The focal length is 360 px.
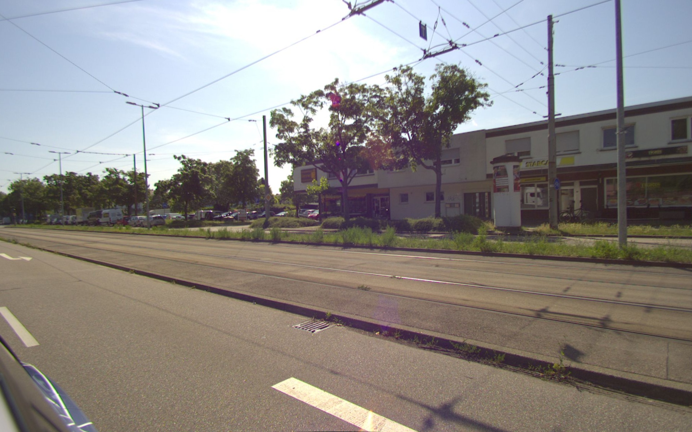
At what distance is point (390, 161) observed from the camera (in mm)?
29664

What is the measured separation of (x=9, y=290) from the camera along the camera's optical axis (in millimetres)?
7710

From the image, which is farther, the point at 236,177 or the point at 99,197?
the point at 99,197

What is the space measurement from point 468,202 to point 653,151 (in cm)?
1247

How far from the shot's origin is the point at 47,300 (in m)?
6.77

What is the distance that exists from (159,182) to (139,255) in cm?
3624

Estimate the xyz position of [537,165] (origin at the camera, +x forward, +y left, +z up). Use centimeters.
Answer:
(2496, -1369, 331)

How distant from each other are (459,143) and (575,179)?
8.37 meters

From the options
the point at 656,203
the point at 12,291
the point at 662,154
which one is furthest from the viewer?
the point at 656,203

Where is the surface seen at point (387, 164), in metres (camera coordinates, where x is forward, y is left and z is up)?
(30.36, -3.99, 4.11)

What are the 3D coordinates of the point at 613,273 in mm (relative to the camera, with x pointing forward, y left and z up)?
(7334, -5559, -1174)

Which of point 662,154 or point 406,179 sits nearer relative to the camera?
point 662,154

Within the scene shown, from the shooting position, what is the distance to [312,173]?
39.5 meters

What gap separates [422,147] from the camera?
71.9ft

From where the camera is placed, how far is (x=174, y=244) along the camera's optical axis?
19.2 meters

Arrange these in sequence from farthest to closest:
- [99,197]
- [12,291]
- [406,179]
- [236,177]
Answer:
[99,197], [236,177], [406,179], [12,291]

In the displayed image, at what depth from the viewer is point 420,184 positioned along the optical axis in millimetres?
30958

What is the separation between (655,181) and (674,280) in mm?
21225

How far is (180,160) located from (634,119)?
47.3 m

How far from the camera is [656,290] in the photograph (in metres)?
5.77

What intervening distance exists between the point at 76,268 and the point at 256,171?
129 ft

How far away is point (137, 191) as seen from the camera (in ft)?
192

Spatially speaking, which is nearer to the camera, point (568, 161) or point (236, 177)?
point (568, 161)
